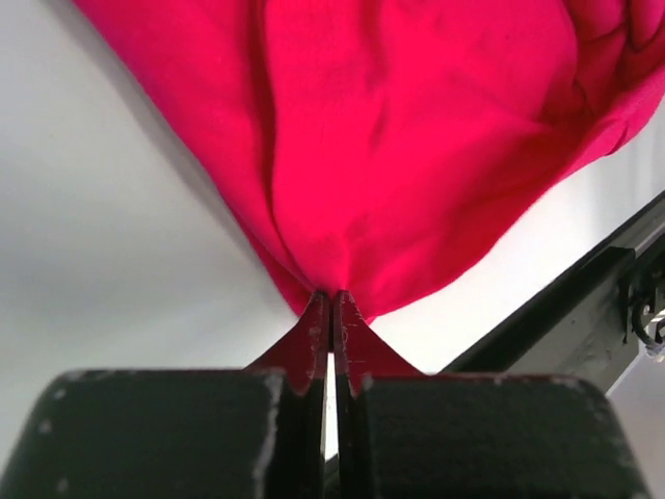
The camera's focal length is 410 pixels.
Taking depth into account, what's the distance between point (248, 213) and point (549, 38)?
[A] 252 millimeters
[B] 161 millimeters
B
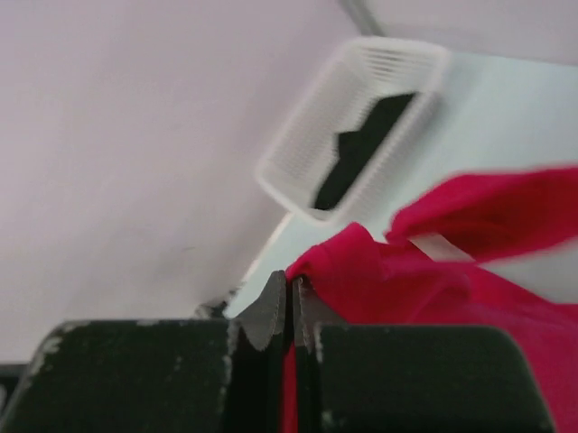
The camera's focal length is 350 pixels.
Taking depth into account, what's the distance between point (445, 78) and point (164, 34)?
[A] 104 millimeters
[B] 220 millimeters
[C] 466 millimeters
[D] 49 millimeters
C
